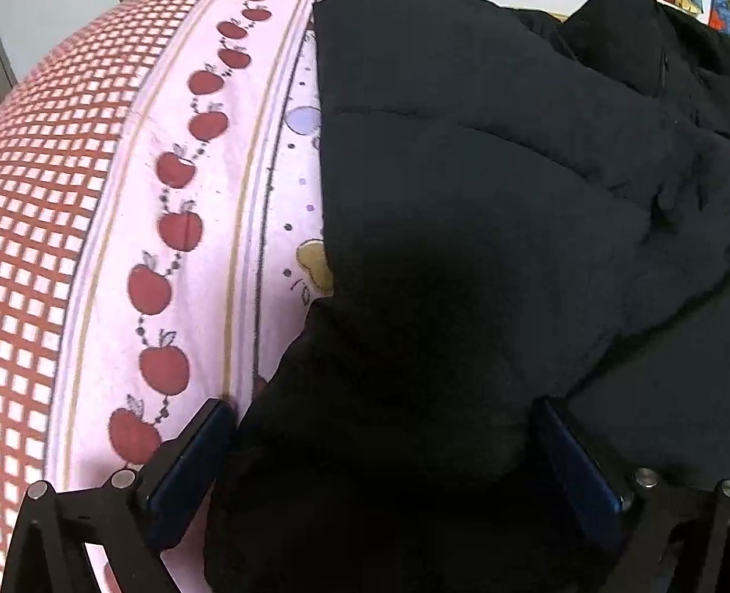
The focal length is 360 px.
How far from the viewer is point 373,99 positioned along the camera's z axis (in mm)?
133

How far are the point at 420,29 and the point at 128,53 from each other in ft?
0.52

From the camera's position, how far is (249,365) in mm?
115

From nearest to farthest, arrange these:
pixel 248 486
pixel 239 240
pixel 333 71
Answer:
1. pixel 248 486
2. pixel 239 240
3. pixel 333 71

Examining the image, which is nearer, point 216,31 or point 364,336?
point 364,336

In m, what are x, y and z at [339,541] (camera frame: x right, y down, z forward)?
(-0.008, 0.070, 0.085)

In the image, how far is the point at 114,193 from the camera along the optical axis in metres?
0.11

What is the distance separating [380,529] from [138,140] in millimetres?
169

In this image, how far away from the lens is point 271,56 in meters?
0.16

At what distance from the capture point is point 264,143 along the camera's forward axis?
0.14 metres

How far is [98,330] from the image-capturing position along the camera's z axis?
9.4 centimetres

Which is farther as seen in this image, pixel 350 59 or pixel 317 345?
pixel 350 59

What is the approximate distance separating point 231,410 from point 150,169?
0.317ft

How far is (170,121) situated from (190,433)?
126mm

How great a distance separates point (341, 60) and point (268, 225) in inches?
3.60

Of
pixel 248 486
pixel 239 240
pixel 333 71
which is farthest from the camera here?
pixel 333 71

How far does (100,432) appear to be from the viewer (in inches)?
3.46

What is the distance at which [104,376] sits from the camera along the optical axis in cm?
9.3

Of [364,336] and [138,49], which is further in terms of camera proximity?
[138,49]

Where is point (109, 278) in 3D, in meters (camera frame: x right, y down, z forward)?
(-0.088, -0.006, 0.100)

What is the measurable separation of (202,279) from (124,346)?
36 mm

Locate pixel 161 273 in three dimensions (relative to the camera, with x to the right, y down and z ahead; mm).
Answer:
(-70, -8, 109)

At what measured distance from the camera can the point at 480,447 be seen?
95mm
